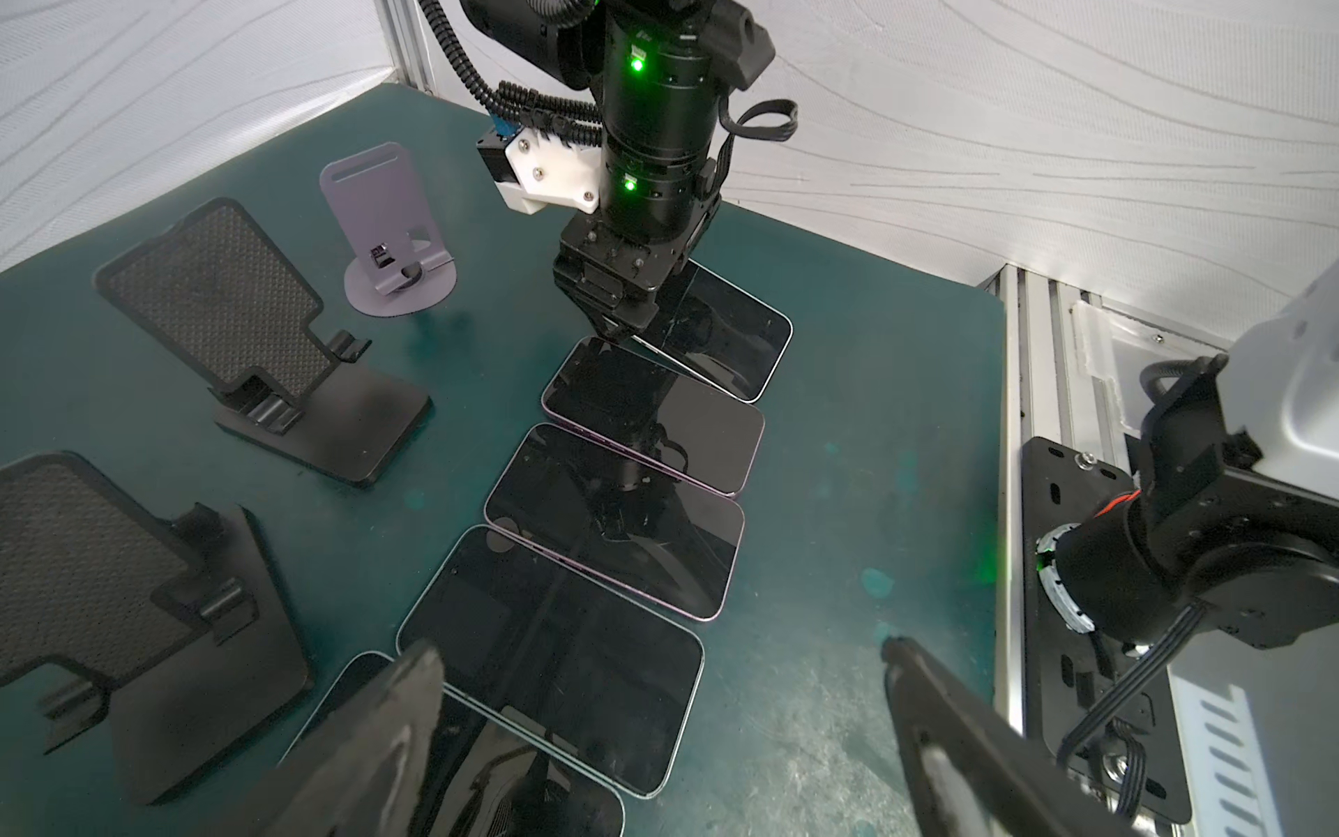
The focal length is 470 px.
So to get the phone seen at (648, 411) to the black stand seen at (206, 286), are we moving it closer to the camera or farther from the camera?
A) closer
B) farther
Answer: A) closer
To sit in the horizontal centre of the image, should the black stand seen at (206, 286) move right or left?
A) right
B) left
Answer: A) right
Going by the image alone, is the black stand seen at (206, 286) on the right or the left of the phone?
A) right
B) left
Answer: B) left
